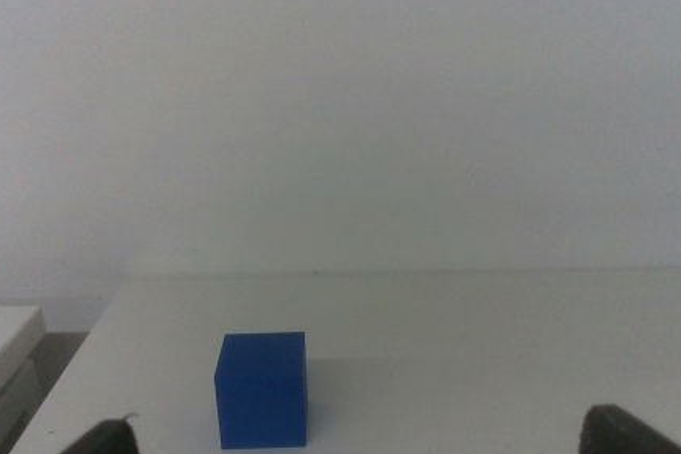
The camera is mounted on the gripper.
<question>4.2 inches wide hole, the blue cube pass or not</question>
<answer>Yes</answer>
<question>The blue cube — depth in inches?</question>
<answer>About 16.0 inches</answer>
